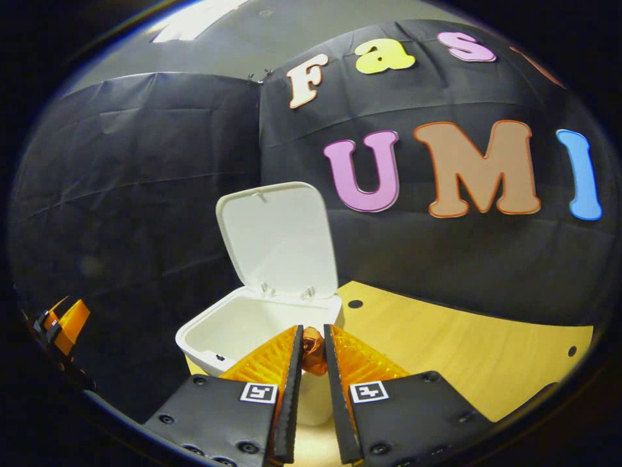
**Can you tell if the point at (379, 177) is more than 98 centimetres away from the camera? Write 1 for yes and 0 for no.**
0

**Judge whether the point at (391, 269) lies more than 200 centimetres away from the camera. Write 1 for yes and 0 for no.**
0

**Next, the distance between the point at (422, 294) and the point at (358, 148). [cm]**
65.0 centimetres

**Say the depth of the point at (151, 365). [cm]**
71.8 centimetres

